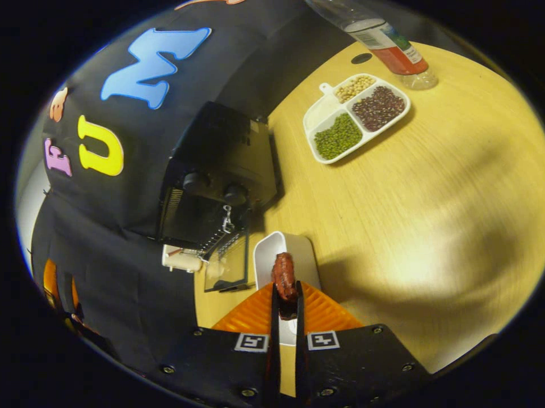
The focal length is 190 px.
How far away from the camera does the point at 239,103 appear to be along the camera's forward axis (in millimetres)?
418

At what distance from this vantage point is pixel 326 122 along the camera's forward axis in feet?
0.753

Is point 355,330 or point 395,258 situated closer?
point 355,330

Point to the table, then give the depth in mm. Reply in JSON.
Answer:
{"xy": [431, 187], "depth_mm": 111}

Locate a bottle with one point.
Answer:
(385, 42)

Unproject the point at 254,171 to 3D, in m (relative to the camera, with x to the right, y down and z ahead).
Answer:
(-0.028, -0.055, 0.272)

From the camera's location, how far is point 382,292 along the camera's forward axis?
0.405 feet

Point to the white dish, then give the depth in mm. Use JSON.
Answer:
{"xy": [290, 247], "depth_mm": 191}

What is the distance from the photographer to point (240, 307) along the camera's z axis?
0.314 ft

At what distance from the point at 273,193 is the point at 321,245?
0.420 ft

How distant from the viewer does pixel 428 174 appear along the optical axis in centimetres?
11.4

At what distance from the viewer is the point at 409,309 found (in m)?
0.094

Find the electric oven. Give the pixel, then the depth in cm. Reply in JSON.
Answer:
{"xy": [218, 170], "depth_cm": 23.6}

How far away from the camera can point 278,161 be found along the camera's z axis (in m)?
0.349

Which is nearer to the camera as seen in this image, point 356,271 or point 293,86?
point 356,271

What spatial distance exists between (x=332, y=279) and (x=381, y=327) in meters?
0.124

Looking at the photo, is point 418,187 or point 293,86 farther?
point 293,86

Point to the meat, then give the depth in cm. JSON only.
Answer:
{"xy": [283, 275], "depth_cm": 11.6}

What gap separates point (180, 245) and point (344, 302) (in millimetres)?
425

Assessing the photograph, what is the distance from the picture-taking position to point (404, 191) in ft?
0.439

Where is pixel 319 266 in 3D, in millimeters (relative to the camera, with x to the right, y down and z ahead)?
(55, 83, 198)
